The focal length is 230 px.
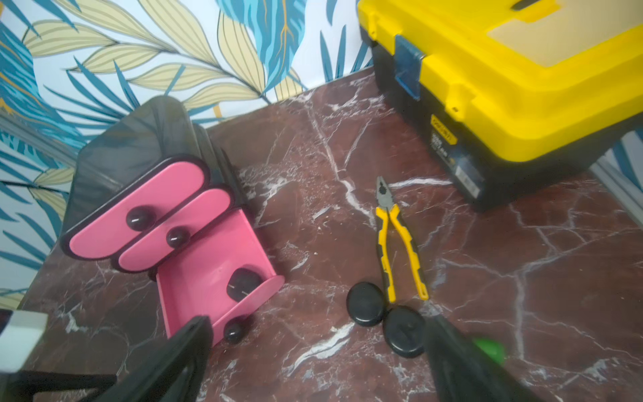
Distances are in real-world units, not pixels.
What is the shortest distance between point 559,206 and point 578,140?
0.14 meters

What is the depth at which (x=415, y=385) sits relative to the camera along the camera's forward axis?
241 millimetres

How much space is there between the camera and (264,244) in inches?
15.48

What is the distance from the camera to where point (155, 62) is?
541 mm

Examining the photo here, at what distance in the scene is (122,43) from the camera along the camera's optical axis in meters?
0.51

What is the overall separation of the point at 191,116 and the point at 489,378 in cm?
76.5

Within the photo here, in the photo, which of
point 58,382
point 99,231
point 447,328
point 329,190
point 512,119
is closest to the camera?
point 447,328

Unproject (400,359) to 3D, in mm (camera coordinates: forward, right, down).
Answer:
(257, 96, 171)

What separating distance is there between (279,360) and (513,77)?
0.37m

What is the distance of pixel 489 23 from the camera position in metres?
0.22

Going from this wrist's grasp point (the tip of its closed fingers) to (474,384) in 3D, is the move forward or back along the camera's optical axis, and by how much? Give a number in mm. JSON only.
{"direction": "back", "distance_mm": 28}

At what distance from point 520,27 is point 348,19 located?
0.39m

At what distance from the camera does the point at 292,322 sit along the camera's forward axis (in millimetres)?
314

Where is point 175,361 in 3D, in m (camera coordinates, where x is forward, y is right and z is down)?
(0.073, -0.045, 0.049)

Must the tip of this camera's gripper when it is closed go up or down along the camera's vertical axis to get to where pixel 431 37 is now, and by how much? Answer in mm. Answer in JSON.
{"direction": "up", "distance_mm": 213}

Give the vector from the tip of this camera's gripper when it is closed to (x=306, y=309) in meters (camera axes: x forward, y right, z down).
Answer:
(0.222, -0.014, 0.095)

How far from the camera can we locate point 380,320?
0.880 feet

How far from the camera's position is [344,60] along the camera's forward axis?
56.9 centimetres

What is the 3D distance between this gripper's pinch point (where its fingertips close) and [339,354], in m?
0.23

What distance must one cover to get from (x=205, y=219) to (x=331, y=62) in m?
0.46

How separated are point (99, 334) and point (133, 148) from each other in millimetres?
340

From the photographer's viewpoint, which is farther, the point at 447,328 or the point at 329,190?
the point at 329,190

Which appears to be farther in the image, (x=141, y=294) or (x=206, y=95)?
(x=206, y=95)

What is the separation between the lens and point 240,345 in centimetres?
32.1

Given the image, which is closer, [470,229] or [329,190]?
[470,229]

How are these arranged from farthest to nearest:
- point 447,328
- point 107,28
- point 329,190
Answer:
point 107,28, point 329,190, point 447,328

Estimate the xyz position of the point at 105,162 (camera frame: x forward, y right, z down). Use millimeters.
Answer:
(324, -301, -48)
